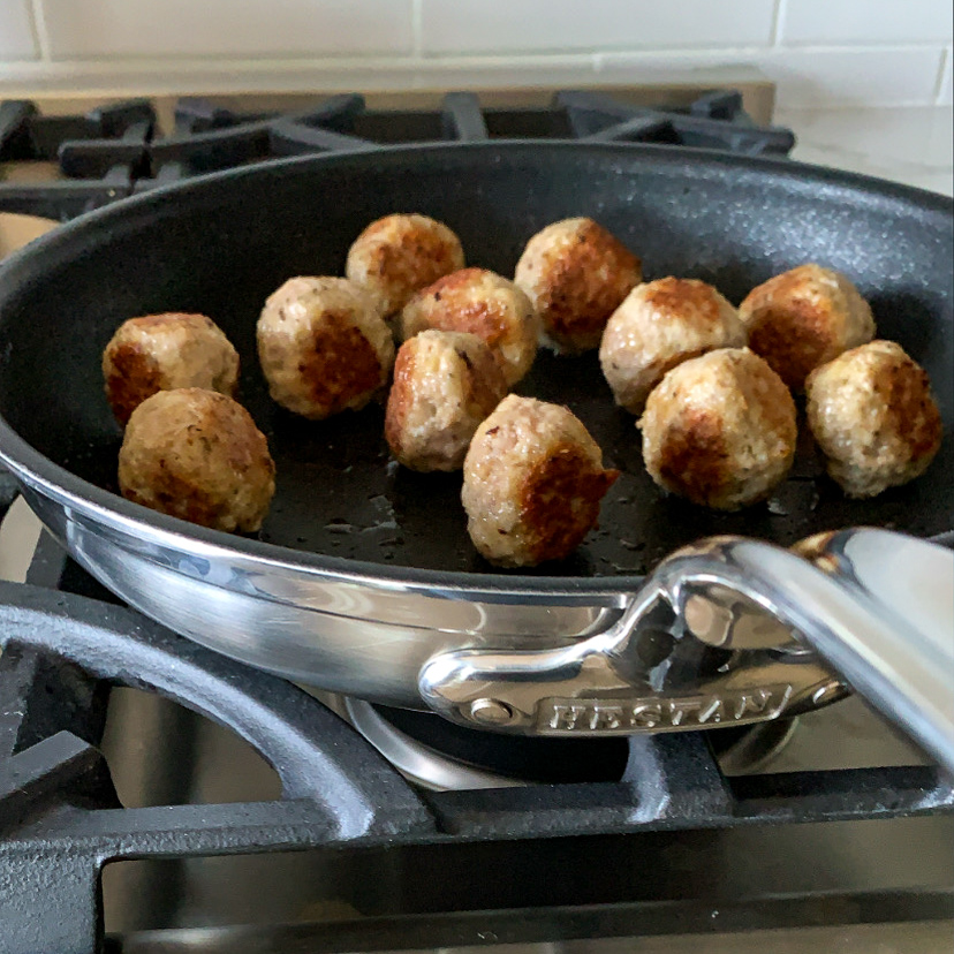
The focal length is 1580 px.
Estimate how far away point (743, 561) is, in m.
0.263
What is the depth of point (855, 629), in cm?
25.0
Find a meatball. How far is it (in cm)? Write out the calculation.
Location: (532, 484)
Endpoints: (519, 565), (544, 403)
Span in the image = √((544 - 519)² + (565 - 403)²) = 164 px
Actual span ≈ 3.9 cm
Distance = focal length × actual span / span in the image = 1580 × 3.9 / 164 = 37.6 cm
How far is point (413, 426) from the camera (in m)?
0.410
